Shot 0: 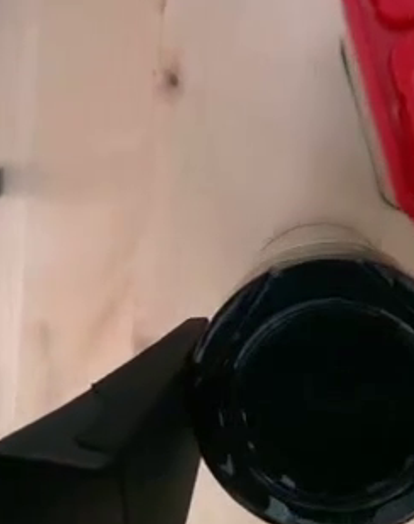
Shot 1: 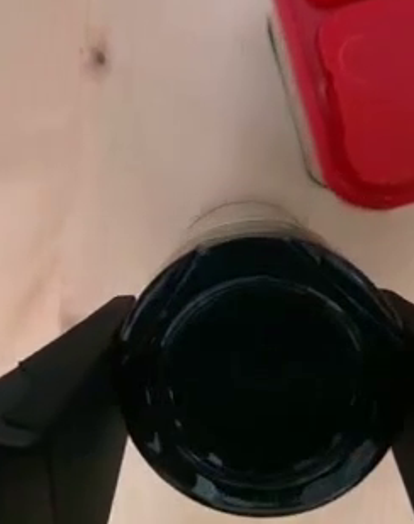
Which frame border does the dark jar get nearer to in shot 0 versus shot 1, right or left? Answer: right
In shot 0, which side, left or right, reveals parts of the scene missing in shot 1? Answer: left
